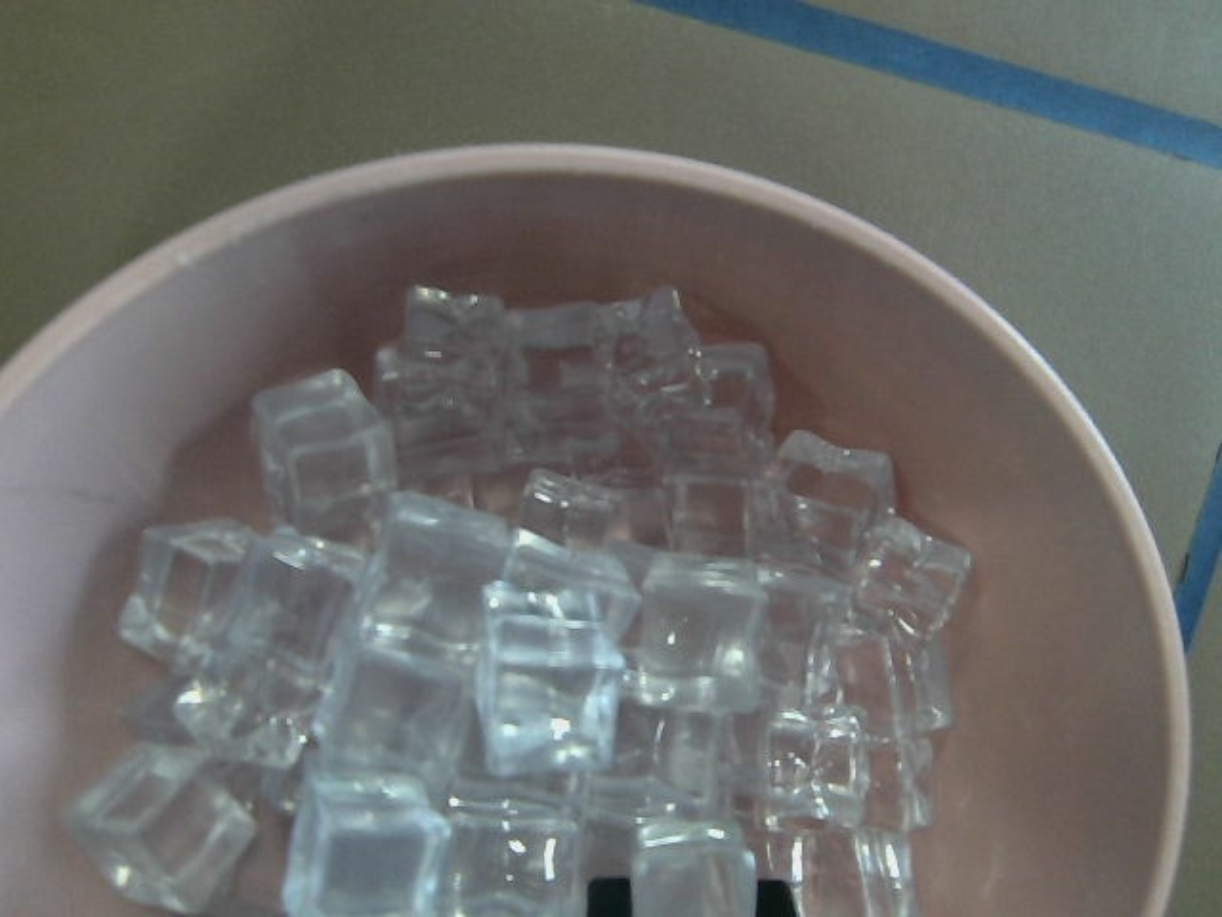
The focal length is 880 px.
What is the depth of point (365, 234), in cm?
12.6
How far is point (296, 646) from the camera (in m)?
0.159
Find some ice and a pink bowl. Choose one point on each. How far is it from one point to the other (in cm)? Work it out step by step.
Ice: at (159, 826), depth ≈ 16.4 cm
Pink bowl: at (1062, 763), depth ≈ 16.3 cm
Offset in the image plane ≈ 16.8 cm
Depth offset = 16.4 - 16.3 = 0.1 cm
Straight-line distance = √(offset in the image plane² + depth offset²) = √(16.8² + 0.1²) = 16.8 cm
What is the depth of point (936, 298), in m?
0.125
